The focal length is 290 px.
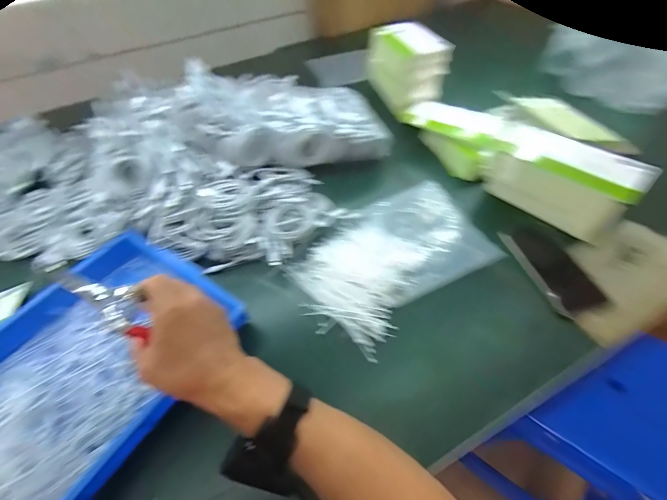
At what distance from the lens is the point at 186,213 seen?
0.50 metres

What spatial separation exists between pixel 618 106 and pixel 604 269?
0.50m

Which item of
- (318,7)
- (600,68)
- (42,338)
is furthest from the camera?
(318,7)

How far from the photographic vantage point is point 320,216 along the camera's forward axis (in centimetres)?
51.1

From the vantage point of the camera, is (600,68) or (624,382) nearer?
(624,382)

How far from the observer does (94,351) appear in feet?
1.36

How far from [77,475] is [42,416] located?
0.328ft

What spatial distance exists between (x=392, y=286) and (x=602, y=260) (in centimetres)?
31.8

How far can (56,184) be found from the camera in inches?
23.88

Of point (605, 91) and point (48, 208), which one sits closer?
point (48, 208)

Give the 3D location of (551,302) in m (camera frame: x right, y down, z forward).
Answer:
(0.310, 0.075, 0.411)

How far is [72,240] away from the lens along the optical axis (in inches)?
20.85

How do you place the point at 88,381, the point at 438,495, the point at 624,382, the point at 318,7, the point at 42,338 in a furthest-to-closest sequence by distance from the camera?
1. the point at 318,7
2. the point at 624,382
3. the point at 42,338
4. the point at 88,381
5. the point at 438,495

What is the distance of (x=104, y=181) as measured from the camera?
0.54 metres

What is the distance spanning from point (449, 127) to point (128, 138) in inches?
24.80

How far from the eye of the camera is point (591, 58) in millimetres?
633

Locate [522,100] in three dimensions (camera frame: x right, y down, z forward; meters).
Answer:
(0.400, -0.314, 0.612)

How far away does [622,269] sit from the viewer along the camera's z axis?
0.43 metres

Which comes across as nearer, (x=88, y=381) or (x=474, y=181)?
(x=88, y=381)

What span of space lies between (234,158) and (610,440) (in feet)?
2.74

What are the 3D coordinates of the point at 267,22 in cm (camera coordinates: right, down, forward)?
(-20.6, -71.2, 90.9)

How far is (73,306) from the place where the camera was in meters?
0.45

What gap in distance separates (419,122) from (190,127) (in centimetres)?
42.8
